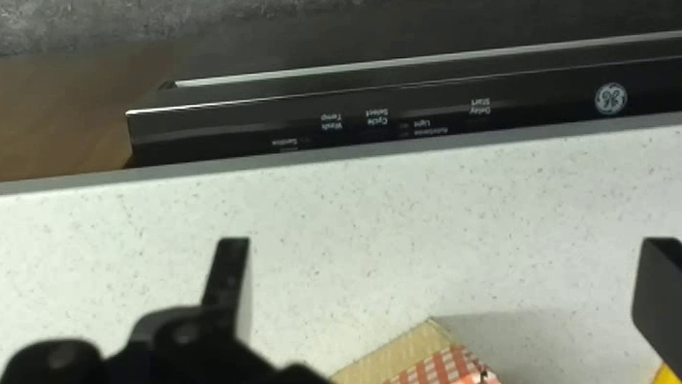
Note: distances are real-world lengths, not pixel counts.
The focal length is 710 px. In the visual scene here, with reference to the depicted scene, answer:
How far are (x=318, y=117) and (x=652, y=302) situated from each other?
0.325m

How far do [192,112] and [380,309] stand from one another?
176 mm

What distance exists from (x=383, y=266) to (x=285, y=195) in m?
0.074

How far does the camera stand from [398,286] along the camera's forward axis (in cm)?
43.5

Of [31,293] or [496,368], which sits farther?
[496,368]

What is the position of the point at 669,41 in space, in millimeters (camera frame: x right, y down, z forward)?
(220, -102, 489)

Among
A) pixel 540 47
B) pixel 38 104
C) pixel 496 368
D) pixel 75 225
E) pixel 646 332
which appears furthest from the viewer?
pixel 38 104

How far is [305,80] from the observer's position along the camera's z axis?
0.492 meters

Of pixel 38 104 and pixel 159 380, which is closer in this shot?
pixel 159 380

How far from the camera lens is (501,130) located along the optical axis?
1.514 feet

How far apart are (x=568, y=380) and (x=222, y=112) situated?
0.280 metres

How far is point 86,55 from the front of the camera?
0.943 metres

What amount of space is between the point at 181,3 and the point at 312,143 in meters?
0.780

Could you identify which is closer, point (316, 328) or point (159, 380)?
point (159, 380)

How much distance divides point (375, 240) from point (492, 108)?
0.118 metres

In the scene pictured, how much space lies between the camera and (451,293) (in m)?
0.438

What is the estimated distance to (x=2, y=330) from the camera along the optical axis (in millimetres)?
432

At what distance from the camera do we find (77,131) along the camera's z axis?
1.843ft

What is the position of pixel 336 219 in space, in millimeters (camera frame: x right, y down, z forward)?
(-3, 16, 417)

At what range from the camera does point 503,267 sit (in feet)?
1.424

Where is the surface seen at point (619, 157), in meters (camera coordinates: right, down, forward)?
(0.157, -0.020, 0.412)

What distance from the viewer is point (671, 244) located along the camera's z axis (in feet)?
0.494

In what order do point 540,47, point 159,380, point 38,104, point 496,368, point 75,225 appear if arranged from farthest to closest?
point 38,104 > point 540,47 > point 496,368 > point 75,225 > point 159,380
